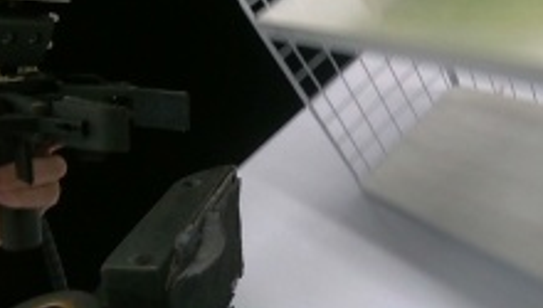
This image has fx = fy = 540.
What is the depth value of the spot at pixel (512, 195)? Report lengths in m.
Its depth is about 0.400 meters.

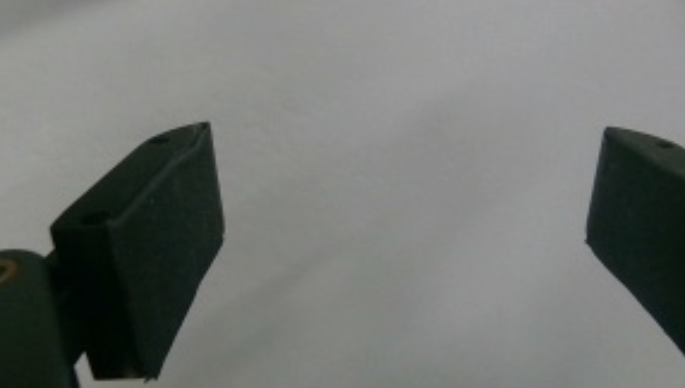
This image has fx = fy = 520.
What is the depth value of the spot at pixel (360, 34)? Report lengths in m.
Its depth is about 0.185 meters.

